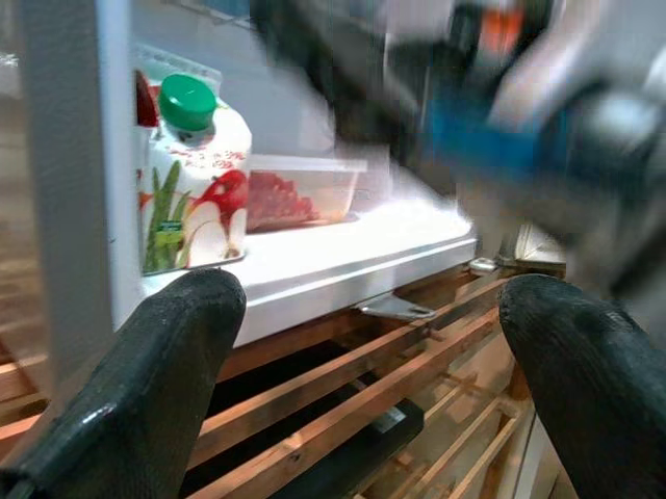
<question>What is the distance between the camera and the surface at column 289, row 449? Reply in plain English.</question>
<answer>Approximately 18 cm.</answer>
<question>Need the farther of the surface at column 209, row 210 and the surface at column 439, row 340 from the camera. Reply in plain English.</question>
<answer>The surface at column 439, row 340 is farther.</answer>
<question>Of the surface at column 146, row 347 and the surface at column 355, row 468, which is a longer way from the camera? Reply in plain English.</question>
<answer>The surface at column 355, row 468 is farther.</answer>
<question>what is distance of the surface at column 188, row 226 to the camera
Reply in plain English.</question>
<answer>I'd estimate 22 cm.</answer>
